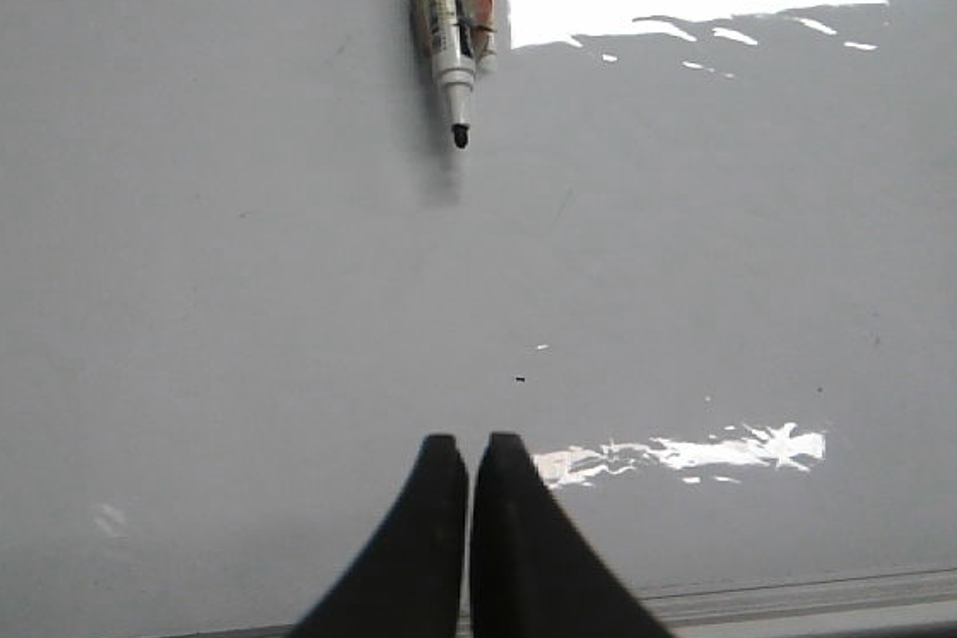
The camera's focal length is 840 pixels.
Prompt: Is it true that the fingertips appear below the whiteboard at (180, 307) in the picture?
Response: Yes.

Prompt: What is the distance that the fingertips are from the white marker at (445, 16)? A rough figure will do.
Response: About 21cm.

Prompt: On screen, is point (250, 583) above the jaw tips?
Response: No.

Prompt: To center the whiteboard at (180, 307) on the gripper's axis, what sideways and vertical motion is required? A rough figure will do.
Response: 9cm left / 4cm down.

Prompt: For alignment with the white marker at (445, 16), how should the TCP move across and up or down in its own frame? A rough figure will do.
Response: 1cm left / 5cm up.

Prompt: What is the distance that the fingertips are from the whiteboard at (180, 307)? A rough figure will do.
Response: About 19cm.

